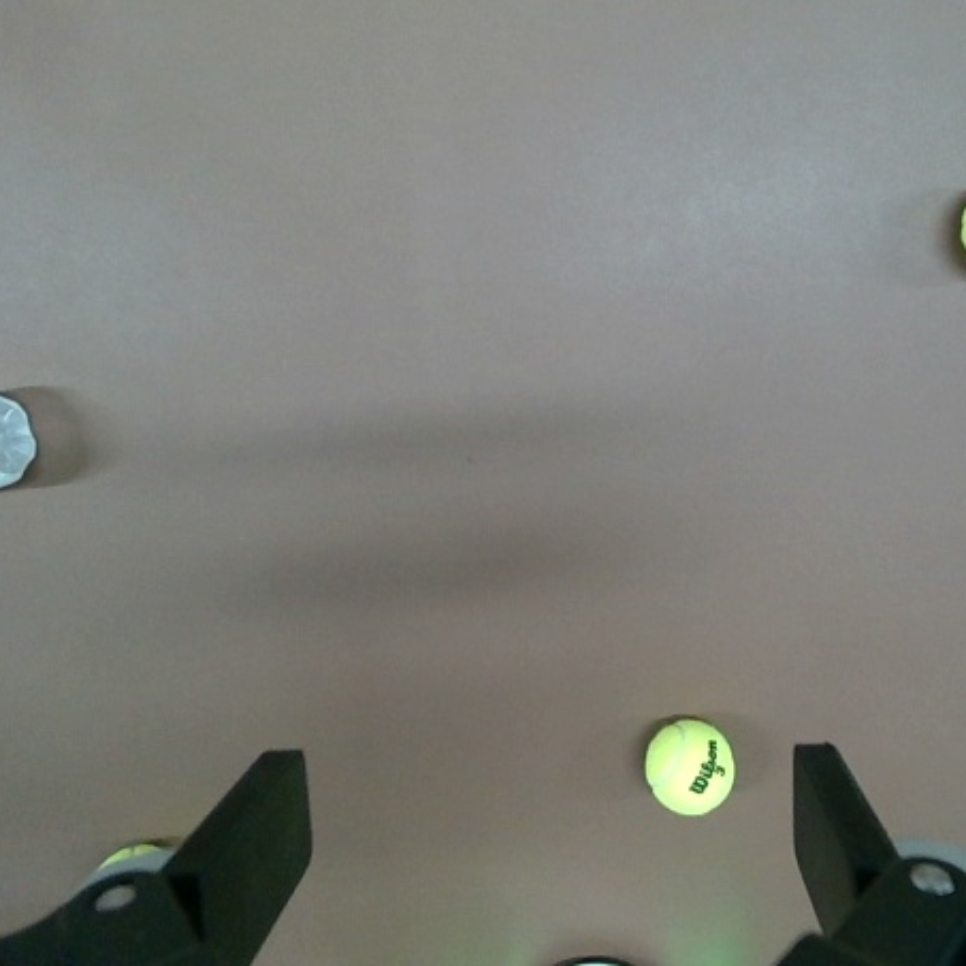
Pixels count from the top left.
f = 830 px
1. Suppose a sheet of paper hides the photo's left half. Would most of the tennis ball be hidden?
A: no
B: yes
A: no
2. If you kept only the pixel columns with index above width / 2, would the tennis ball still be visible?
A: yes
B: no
A: yes
